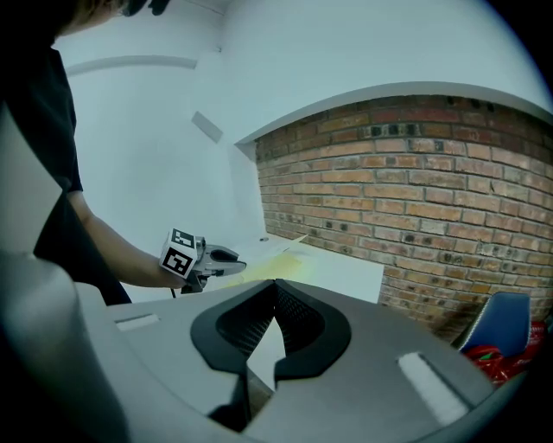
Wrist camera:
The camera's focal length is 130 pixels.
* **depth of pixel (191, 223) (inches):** 30.9
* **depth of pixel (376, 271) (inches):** 18.1
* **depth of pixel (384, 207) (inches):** 17.1
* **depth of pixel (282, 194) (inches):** 31.3
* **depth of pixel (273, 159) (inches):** 30.2
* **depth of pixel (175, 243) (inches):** 8.3
